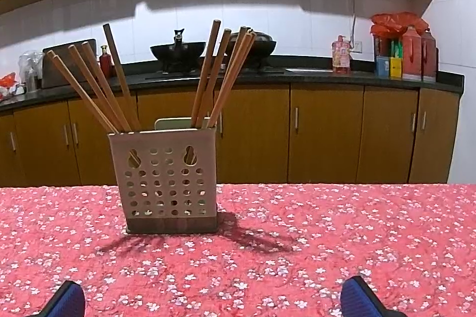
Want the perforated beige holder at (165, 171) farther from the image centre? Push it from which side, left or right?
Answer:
right
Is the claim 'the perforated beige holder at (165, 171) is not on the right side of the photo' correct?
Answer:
yes
